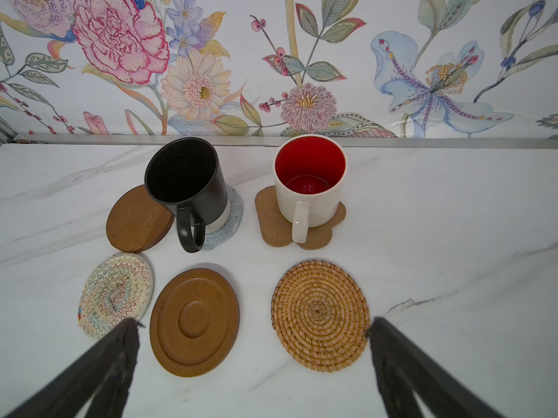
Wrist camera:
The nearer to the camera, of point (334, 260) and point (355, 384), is point (355, 384).
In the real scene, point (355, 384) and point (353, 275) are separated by 10 centimetres, point to point.
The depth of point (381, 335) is 10 centimetres.
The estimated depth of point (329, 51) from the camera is 33 centimetres.
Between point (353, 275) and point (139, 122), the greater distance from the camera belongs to point (139, 122).
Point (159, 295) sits 28 centimetres from the camera.
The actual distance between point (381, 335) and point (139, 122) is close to 52 centimetres.
